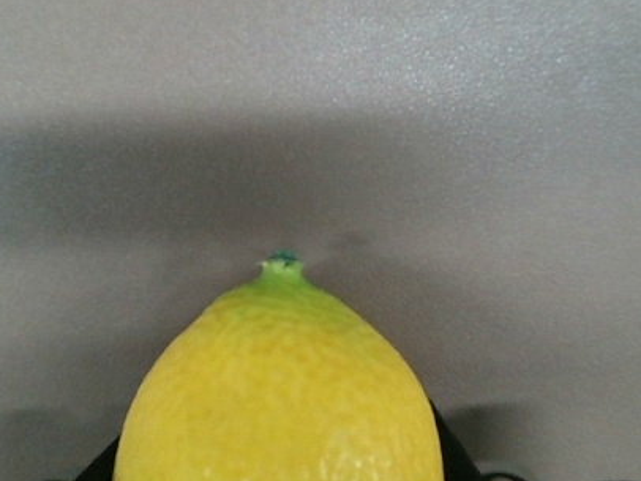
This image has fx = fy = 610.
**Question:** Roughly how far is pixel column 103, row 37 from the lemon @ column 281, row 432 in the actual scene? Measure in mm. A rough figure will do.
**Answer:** around 91 millimeters

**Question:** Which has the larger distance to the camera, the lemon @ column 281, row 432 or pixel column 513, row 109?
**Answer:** pixel column 513, row 109

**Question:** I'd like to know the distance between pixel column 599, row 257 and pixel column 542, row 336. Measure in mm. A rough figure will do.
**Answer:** around 22 millimeters

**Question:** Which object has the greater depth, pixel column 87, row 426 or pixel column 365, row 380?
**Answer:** pixel column 87, row 426

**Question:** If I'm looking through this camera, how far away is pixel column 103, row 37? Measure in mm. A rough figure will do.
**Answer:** around 131 millimeters

